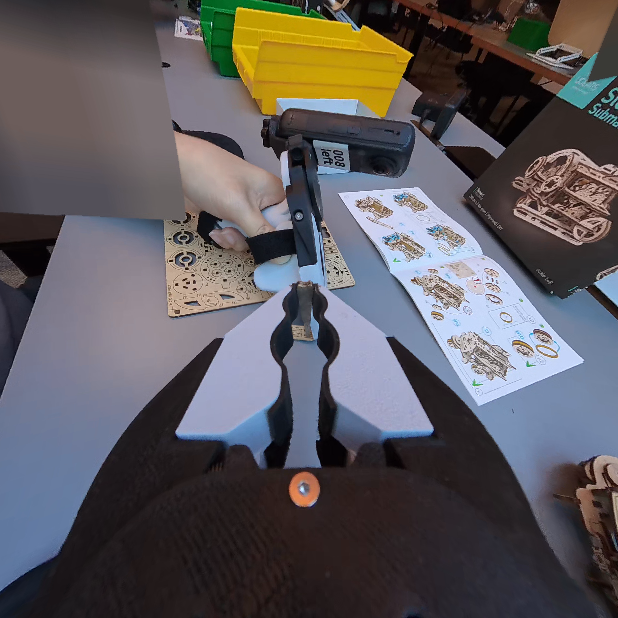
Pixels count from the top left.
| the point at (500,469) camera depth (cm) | 5.7 |
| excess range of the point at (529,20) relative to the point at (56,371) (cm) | 143.0 |
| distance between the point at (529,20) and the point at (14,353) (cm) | 283.2 |
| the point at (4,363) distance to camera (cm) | 23.6 |
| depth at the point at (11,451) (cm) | 15.9 |
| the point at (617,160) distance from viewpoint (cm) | 25.3 |
